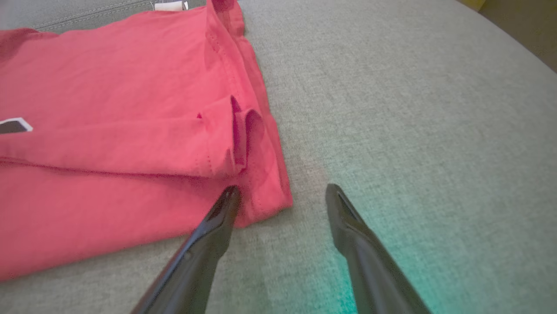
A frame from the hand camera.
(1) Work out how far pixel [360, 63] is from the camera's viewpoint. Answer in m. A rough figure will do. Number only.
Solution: 0.15
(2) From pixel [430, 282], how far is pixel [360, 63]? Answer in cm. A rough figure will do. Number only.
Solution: 14
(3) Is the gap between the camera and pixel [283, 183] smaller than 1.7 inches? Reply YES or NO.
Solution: NO
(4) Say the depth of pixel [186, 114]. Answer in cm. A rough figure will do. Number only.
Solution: 12
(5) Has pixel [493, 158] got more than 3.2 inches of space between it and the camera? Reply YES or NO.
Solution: YES
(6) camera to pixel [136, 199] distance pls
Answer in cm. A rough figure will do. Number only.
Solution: 10
